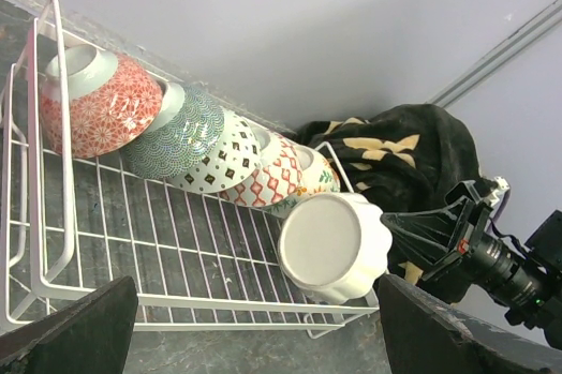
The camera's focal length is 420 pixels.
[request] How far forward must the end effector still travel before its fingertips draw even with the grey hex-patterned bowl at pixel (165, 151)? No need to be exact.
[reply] Roughly 9 in
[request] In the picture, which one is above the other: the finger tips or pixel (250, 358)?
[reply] The finger tips
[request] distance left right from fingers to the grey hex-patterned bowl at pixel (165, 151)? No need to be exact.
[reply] Left by 3 in
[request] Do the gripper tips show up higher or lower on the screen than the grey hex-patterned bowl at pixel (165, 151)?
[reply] Lower
